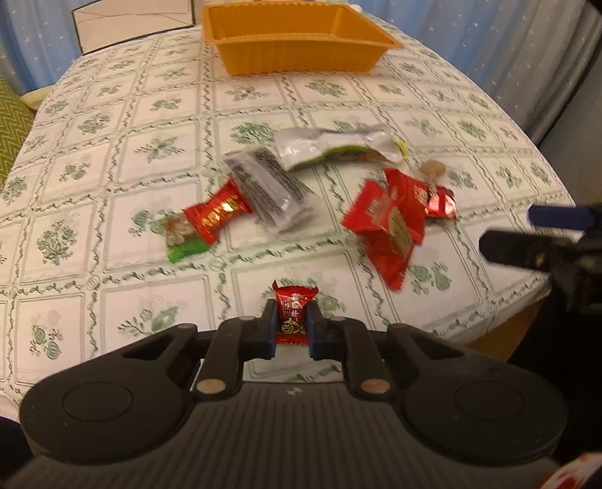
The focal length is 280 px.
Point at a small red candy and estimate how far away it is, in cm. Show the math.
Pixel: (294, 312)
Edges: (287, 344), (295, 285)
Apparent size = √((295 - 287)² + (344 - 285)²) = 60 px
Physical size ≈ 3.3 cm
Distance = focal length × physical size / apparent size = 280 × 3.3 / 60 = 15.4 cm
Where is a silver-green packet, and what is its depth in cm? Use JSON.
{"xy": [334, 149], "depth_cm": 22.9}
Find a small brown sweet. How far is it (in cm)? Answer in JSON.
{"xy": [432, 167], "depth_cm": 24.4}
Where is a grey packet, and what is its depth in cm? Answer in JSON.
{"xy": [269, 187], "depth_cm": 20.2}
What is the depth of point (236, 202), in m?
0.20
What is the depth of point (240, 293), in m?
0.18
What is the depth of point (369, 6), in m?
0.66
